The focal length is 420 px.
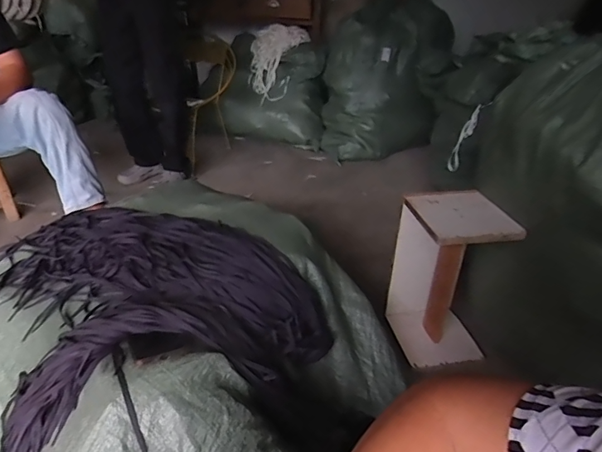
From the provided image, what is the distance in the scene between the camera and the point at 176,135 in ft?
6.771

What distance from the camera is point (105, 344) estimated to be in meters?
0.657

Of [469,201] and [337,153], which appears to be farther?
[337,153]

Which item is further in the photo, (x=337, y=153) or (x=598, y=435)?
(x=337, y=153)

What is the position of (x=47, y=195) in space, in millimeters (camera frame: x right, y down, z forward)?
(-1185, -142, 1952)

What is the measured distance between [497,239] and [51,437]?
0.921m

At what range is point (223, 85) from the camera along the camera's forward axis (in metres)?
2.501

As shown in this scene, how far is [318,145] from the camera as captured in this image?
2797 mm

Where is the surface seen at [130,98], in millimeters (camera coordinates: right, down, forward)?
(-812, -608, 1996)

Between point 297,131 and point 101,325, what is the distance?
2183 mm

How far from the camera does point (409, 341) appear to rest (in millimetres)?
1238

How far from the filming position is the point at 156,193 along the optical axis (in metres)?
1.171

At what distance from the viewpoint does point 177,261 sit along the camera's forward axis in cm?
83.0

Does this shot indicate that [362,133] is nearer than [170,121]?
No

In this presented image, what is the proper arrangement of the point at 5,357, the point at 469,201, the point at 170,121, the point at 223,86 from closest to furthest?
the point at 5,357 → the point at 469,201 → the point at 170,121 → the point at 223,86

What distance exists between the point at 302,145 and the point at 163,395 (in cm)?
229.7

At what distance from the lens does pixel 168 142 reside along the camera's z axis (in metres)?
2.094

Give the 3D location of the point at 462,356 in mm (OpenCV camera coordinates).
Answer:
(459, 371, 1189)

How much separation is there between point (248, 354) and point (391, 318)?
67.6cm

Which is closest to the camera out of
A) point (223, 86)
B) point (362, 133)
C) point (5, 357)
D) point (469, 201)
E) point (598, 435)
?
point (598, 435)

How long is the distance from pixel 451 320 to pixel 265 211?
2.321 ft

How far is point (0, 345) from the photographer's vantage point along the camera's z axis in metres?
0.762

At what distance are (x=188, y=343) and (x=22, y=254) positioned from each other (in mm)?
496
